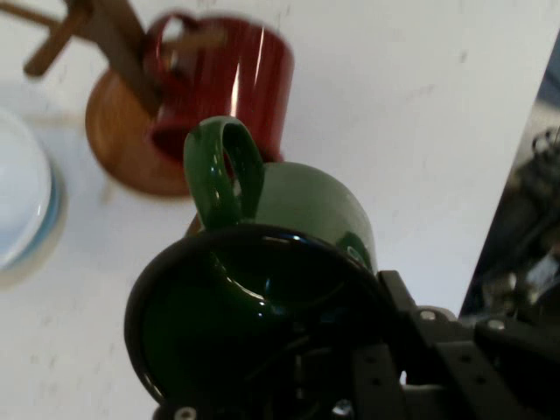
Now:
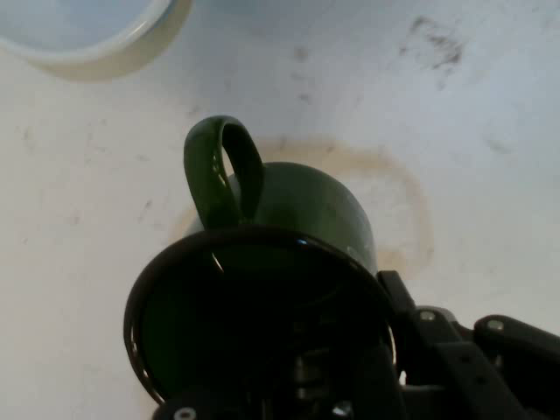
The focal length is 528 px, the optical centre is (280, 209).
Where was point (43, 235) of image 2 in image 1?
out of view
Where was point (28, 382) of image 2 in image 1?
out of view
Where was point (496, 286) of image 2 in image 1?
out of view
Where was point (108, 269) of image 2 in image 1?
out of view
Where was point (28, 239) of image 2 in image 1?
out of view
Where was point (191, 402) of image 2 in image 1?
on the gripper
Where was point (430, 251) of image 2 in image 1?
out of view
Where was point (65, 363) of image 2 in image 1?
out of view
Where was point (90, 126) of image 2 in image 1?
out of view
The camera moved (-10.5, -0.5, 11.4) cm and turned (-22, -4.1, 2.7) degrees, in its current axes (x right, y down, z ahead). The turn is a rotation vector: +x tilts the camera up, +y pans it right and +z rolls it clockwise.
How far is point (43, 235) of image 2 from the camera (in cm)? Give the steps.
In image 1: out of view, so can't triangulate
Estimated depth ≈ 36.7 cm
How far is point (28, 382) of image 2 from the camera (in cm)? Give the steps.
In image 1: out of view, so can't triangulate
Estimated depth ≈ 39.0 cm
